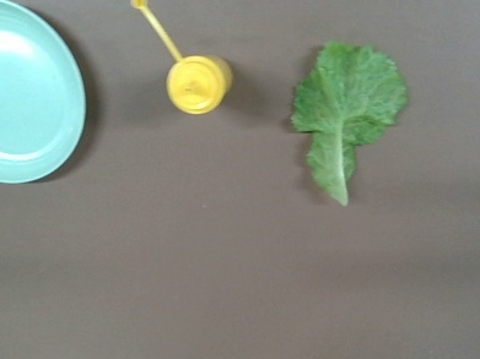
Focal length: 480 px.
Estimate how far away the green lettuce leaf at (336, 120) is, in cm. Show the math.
True size ~ 14.2 cm
Edge pixels: (309, 166), (377, 51)
Size in the image = sqrt((377 - 309)**2 + (166 - 51)**2) = 134 px
Distance = focal length * true size / size in the image = 480 * 14.2 / 134 = 50.9 cm
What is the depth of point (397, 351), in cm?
64.7
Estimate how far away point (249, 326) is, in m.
0.645
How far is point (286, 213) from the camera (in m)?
0.585
